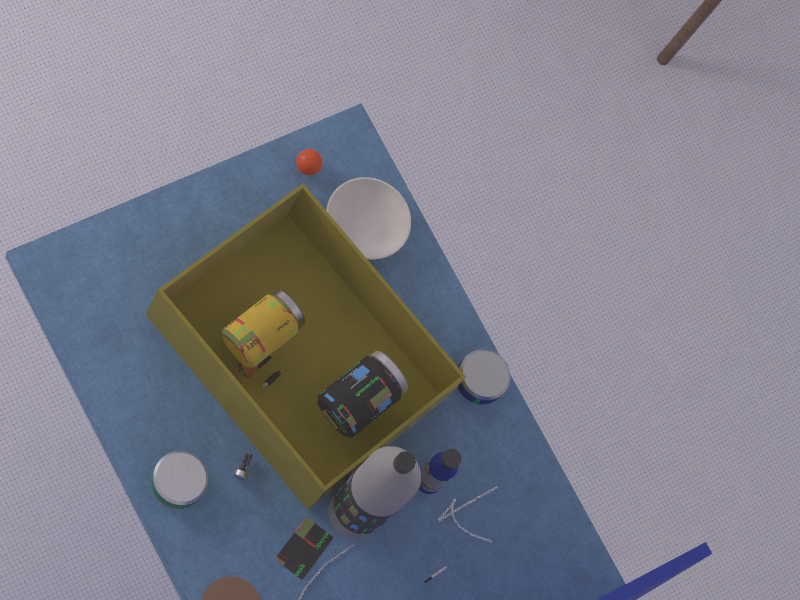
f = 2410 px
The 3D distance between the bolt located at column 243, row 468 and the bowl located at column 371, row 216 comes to 0.5 metres.
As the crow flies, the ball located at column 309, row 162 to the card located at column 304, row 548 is 0.6 metres.
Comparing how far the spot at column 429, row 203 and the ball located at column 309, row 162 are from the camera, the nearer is the ball located at column 309, row 162.
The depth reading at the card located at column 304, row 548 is 3.7 metres.
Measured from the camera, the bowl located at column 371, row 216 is 3.9 metres away.
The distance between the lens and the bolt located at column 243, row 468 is 3.7 metres.
